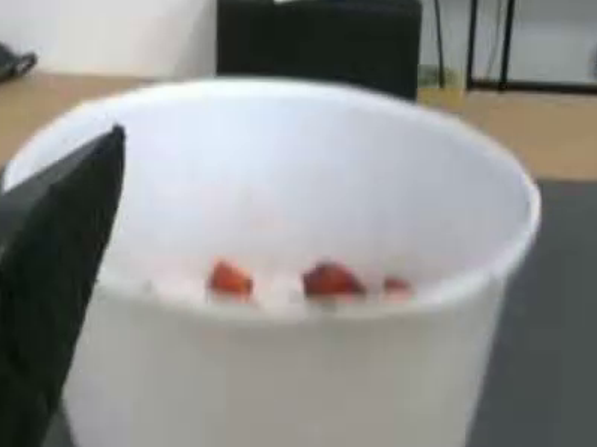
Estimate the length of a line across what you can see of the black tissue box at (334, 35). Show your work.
True size ≈ 20.0 cm
Endpoints: (217, 20), (419, 46)
Apparent size = √((419 − 217)² + (46 − 20)²) = 204 px
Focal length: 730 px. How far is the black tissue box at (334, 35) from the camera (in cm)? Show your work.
Distance = focal length × true size ÷ apparent size = 730 × 20.0 ÷ 204 = 71.6 cm
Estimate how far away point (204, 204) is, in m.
0.436
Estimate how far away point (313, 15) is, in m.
0.708
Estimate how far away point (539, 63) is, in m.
3.152
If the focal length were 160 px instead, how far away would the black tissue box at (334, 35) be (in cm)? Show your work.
Distance = focal length × true size ÷ apparent size = 160 × 20.0 ÷ 204 = 15.7 cm
